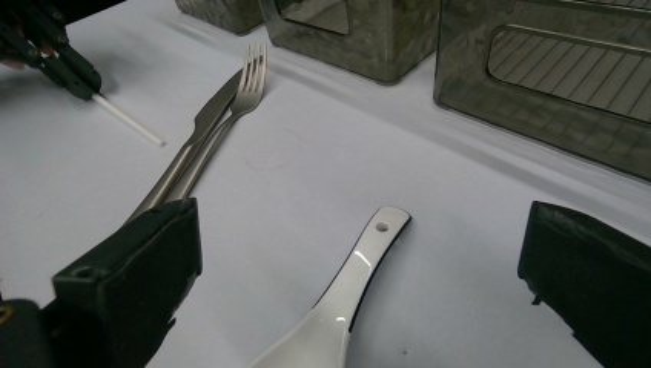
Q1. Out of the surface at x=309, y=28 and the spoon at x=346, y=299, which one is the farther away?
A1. The surface at x=309, y=28.

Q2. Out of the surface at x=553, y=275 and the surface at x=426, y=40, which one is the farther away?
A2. The surface at x=426, y=40.

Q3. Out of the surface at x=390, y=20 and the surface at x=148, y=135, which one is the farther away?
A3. The surface at x=148, y=135.

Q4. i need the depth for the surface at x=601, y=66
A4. 22.1 centimeters.

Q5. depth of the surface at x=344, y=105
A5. 24.2 centimeters.

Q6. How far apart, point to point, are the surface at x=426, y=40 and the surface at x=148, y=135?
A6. 22.5 centimeters.

